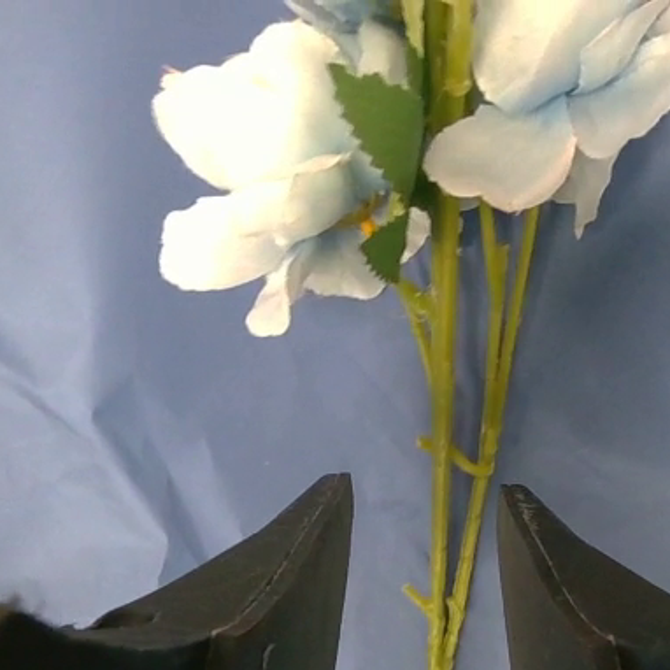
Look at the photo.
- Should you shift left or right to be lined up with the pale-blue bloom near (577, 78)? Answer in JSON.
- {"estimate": "right"}
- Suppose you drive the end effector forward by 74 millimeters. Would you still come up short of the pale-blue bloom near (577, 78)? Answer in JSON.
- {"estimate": false}
